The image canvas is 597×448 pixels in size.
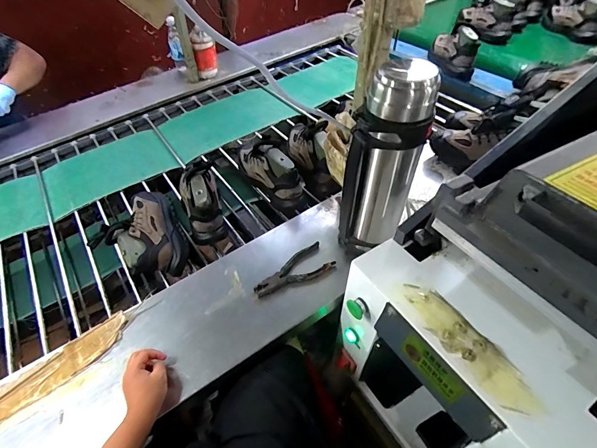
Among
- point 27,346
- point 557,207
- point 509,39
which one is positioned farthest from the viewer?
point 509,39

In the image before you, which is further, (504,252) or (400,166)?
(400,166)

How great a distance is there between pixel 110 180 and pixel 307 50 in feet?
4.043

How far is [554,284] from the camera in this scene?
0.450 metres

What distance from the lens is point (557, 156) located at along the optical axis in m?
0.502

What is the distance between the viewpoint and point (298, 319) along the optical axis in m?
0.698

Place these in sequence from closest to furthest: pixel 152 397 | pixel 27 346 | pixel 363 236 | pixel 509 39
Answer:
pixel 152 397
pixel 363 236
pixel 27 346
pixel 509 39

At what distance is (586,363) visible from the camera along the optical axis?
503 millimetres

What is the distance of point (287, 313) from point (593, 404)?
46.1 cm

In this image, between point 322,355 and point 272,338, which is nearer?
point 272,338

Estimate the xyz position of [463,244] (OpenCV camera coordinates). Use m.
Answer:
(0.244, 0.032, 0.538)

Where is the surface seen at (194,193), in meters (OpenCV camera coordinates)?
(-0.264, -0.076, 0.828)

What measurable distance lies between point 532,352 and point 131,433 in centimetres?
61.0

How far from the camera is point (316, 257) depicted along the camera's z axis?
0.813m

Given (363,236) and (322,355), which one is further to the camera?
(322,355)

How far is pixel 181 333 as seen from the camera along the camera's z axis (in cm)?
67.4

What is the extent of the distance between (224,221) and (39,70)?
1.123m

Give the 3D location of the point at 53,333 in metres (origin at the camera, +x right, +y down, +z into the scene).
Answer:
(-0.977, 0.438, 1.258)

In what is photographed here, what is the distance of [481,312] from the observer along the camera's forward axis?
564 millimetres

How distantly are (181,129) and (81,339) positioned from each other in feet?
2.726

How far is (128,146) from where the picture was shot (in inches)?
46.82

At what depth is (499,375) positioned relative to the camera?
0.491 meters

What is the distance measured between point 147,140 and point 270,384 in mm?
987
